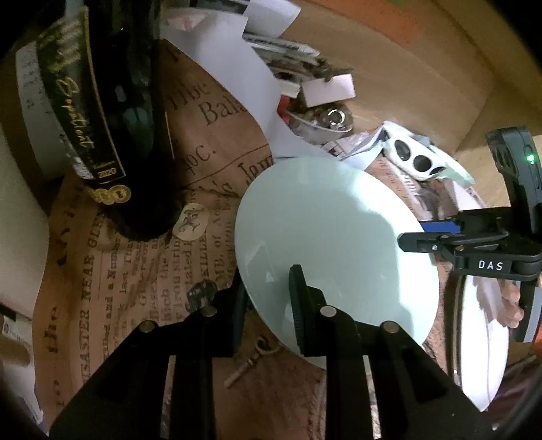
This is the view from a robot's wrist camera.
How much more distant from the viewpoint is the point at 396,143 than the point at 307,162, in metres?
0.093 meters
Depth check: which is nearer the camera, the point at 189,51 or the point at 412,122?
the point at 189,51
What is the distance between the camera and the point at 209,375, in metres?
0.049 meters
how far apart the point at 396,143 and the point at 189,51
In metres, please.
0.305 meters
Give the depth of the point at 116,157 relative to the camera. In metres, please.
0.083 meters
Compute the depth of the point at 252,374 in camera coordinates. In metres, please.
0.098 meters
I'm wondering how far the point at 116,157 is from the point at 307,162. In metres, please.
0.147 meters
